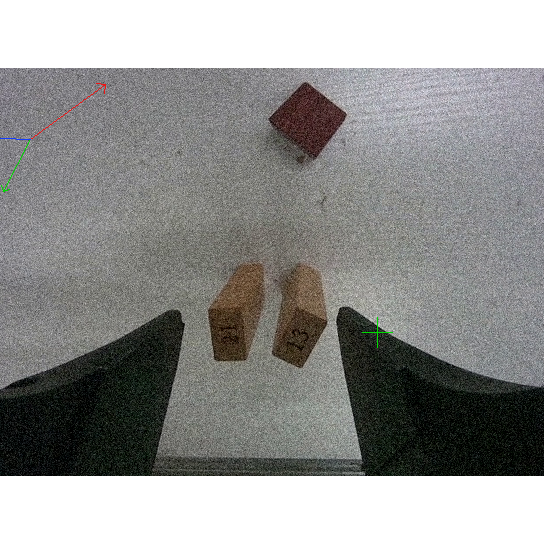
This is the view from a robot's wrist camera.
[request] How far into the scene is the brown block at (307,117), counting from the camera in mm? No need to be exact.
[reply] 173
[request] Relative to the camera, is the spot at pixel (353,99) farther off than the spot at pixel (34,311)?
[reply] no
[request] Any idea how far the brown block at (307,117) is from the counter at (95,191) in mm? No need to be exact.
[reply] 133
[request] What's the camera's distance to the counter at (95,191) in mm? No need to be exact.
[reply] 209
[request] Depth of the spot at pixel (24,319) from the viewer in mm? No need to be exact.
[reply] 238
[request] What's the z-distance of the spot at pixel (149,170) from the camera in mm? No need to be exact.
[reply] 203
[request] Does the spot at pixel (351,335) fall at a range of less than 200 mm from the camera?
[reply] yes
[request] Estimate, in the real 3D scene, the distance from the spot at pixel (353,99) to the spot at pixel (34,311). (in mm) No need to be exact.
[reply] 245
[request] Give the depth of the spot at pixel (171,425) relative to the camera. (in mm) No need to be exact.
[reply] 252
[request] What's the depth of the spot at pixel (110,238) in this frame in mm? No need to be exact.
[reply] 217
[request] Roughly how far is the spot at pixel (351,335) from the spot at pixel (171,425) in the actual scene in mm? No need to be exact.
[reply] 188
